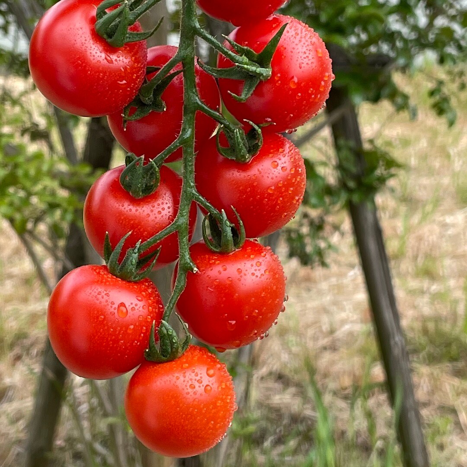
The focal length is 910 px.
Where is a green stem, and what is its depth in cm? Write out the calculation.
Location: (221, 46)
Endpoints: (196, 27), (247, 64)
Apparent span = √((247 − 196)² + (64 − 27)²) = 63 px
True span ≈ 1.6 cm
Distance from the camera = focal length × true span / apparent span = 910 × 1.6 / 63 = 23.1 cm
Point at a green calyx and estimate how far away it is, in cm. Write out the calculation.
Location: (248, 68)
Endpoints: (216, 77), (287, 23)
Apparent span = √((287 − 216)² + (77 − 23)²) = 89 px
True span ≈ 2.3 cm
Distance from the camera = focal length × true span / apparent span = 910 × 2.3 / 89 = 23.5 cm
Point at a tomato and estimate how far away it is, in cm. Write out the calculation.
Location: (286, 77)
Endpoints: (267, 130), (296, 19)
Apparent span = √((296 − 267)² + (130 − 19)²) = 115 px
True span ≈ 3.1 cm
Distance from the camera = focal length × true span / apparent span = 910 × 3.1 / 115 = 24.5 cm
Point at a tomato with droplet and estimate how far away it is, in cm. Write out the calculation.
Location: (101, 321)
Endpoints: (53, 350), (156, 289)
Apparent span = √((156 − 53)² + (350 − 289)²) = 120 px
True span ≈ 3.2 cm
Distance from the camera = focal length × true span / apparent span = 910 × 3.2 / 120 = 24.3 cm
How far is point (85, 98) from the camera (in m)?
0.238
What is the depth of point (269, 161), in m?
0.251
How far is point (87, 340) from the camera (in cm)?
24.2
